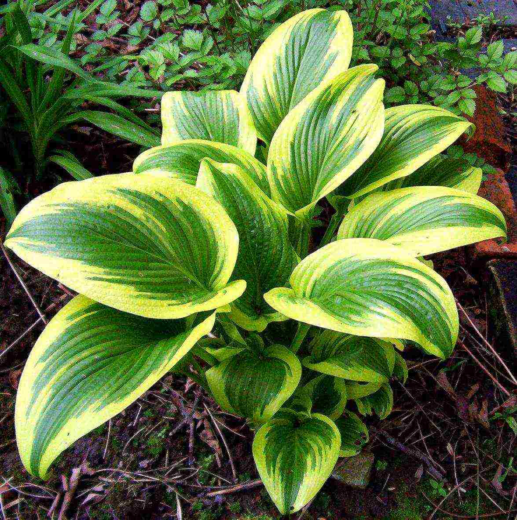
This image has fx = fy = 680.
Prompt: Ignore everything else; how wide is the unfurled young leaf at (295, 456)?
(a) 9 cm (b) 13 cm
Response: (a)

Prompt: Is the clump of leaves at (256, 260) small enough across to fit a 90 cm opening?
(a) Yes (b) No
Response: (a)

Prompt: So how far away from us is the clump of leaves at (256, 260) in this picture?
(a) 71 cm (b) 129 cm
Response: (a)

